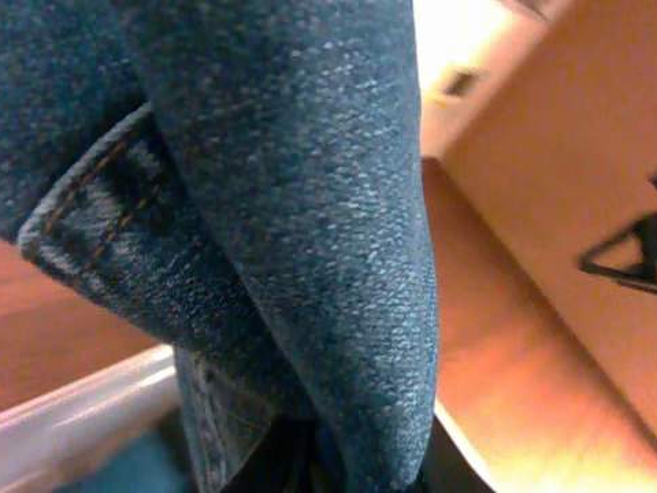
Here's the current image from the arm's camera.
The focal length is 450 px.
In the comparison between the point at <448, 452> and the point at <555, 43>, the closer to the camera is the point at <448, 452>.
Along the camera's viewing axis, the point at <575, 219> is 88.5 centimeters out.
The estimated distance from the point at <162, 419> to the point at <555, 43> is 94.5 centimeters.
